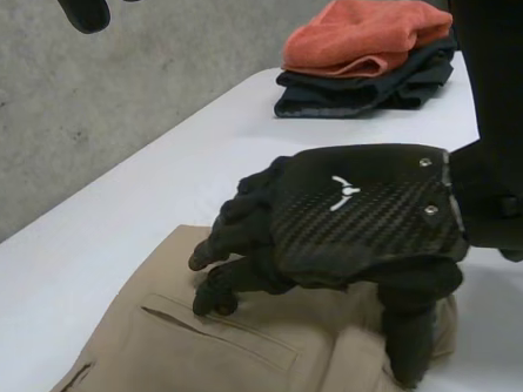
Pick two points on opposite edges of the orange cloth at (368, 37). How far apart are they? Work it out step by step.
Physical size ≈ 21.9 cm
Edge pixels: (290, 37), (444, 37)
Size in pixels = 444 − 290 = 154 px
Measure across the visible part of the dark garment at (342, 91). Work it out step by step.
Physical size ≈ 25.3 cm
Edge pixels: (275, 105), (452, 69)
Size in pixels = √((452 − 275)² + (105 − 69)²) = 181 px
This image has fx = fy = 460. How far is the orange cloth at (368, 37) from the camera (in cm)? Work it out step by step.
Depth = focal length × physical size ÷ size in pixels = 460 × 21.9 ÷ 154 = 65.4 cm
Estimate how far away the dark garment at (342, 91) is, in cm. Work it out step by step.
Depth = focal length × physical size ÷ size in pixels = 460 × 25.3 ÷ 181 = 64.3 cm
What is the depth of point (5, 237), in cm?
64.0
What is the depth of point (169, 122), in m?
0.850
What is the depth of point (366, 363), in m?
0.256
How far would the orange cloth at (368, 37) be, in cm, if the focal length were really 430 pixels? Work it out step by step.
Depth = focal length × physical size ÷ size in pixels = 430 × 21.9 ÷ 154 = 61.1 cm
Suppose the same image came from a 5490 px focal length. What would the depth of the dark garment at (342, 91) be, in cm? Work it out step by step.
Depth = focal length × physical size ÷ size in pixels = 5490 × 25.3 ÷ 181 = 767.4 cm
